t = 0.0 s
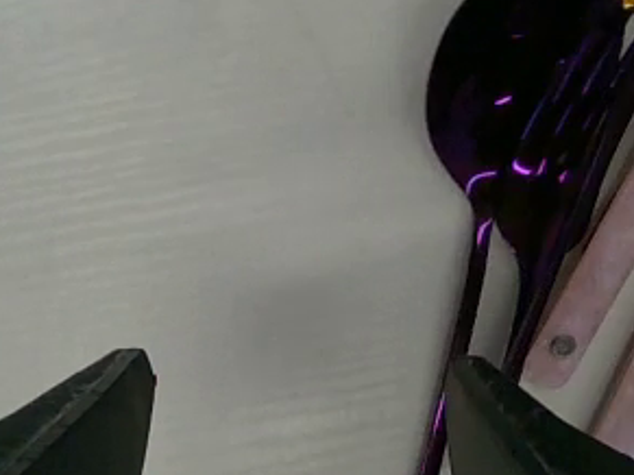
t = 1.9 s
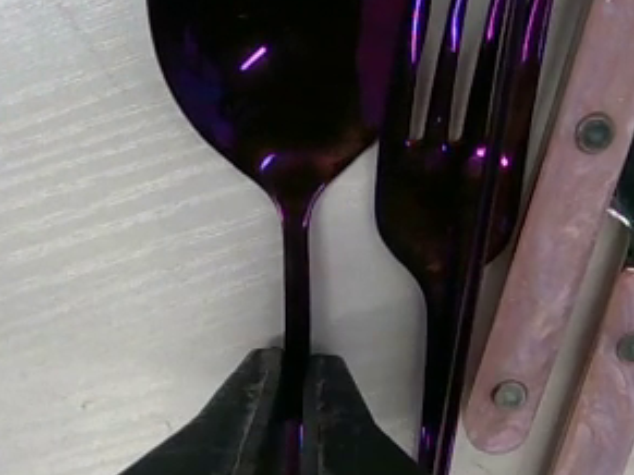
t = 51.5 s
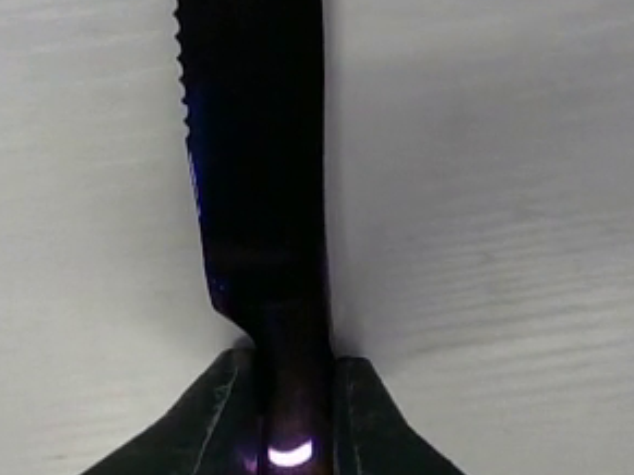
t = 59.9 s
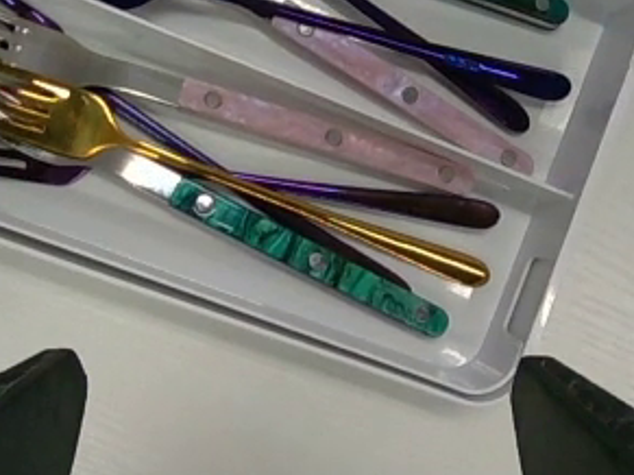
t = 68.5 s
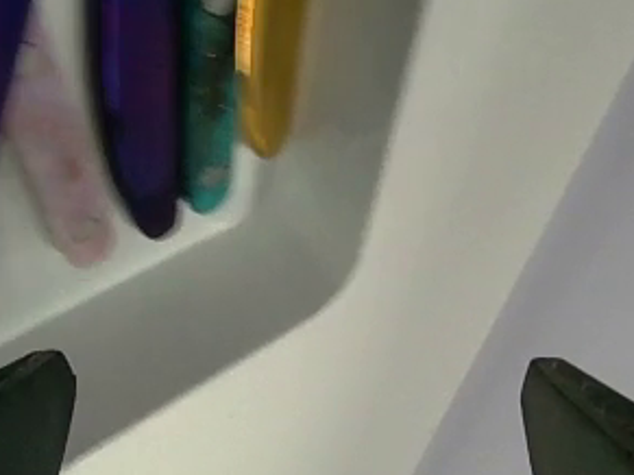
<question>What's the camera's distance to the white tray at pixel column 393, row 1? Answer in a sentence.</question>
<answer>It's 157mm away.</answer>
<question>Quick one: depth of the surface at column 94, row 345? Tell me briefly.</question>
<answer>About 200mm.</answer>
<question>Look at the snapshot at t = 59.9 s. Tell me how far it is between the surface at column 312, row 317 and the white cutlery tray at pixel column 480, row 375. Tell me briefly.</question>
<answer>~72mm</answer>
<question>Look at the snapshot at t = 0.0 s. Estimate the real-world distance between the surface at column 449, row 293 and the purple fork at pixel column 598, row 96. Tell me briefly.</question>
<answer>approx 55mm</answer>
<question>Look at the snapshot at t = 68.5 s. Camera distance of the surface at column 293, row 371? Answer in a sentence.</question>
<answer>I'd estimate 320mm.</answer>
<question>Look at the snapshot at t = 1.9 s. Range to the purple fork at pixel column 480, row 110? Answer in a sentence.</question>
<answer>I'd estimate 129mm.</answer>
